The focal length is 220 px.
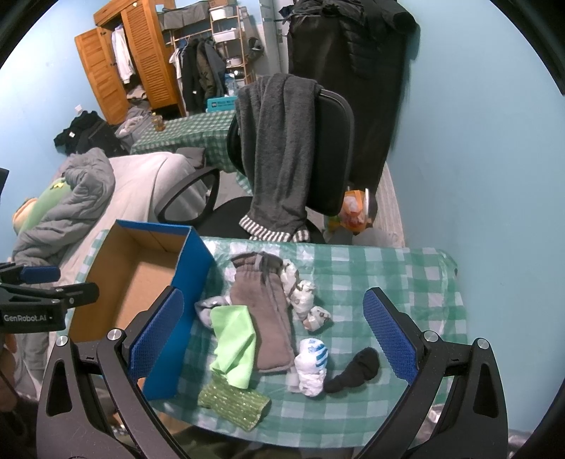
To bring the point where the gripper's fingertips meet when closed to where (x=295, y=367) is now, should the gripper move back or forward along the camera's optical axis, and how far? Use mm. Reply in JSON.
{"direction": "forward", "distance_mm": 153}

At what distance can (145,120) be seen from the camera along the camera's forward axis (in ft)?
5.669

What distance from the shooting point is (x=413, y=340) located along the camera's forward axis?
0.201 feet

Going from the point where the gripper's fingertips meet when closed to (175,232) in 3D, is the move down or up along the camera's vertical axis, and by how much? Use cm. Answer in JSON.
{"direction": "up", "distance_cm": 2.9}

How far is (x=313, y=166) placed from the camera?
59.4 cm

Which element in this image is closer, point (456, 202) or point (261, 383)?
point (261, 383)

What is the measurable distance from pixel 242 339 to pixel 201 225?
0.570 meters

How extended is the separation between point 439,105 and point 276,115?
0.489 m

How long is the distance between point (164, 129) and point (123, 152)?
50.0 cm

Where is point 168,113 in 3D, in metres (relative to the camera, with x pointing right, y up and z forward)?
(-1.215, 1.344, 2.064)

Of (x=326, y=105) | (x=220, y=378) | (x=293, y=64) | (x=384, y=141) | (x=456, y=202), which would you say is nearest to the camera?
(x=220, y=378)

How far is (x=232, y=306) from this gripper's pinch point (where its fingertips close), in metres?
0.225

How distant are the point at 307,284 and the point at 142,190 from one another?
3.497 feet

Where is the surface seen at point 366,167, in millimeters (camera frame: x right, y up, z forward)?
(496, 327, 1054)

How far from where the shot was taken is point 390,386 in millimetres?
254

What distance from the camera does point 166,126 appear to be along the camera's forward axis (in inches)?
67.21

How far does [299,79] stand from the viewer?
1.621ft

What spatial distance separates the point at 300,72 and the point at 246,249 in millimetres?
775

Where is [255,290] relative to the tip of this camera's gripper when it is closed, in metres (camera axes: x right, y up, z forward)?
(-0.030, -0.064, 0.217)

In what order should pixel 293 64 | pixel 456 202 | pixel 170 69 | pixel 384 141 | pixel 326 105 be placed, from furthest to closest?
pixel 170 69
pixel 384 141
pixel 293 64
pixel 326 105
pixel 456 202

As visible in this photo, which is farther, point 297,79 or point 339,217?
point 339,217

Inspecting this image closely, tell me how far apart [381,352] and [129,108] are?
3097 mm

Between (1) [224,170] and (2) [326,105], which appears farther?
(1) [224,170]

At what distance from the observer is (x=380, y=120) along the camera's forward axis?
82.3 centimetres

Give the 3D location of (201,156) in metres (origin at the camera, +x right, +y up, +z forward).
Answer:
(-0.538, 0.542, 1.501)

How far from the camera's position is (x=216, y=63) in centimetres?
157.2

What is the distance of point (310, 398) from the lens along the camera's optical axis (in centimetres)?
27.0
